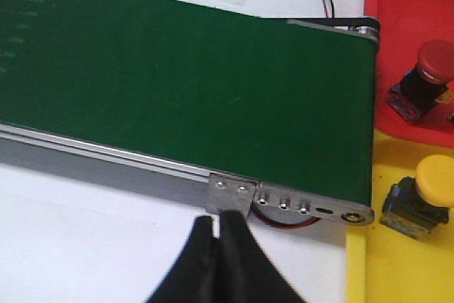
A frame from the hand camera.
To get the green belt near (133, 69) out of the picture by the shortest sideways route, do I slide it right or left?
Left.
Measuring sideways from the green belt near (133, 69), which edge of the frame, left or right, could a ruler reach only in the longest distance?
Right.
